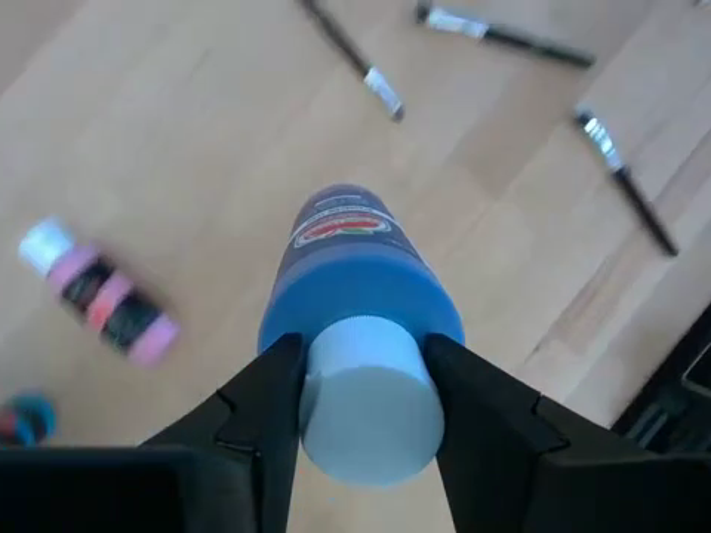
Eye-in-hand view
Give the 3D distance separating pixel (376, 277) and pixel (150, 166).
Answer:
Around 235 millimetres.
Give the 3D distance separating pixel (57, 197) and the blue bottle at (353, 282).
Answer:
Around 255 millimetres.
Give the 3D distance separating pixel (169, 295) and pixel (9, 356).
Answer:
Around 105 millimetres.
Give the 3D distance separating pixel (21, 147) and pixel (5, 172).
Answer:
Around 18 millimetres.
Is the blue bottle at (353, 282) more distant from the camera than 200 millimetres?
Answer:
No.
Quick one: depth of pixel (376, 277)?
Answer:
Around 109 millimetres.
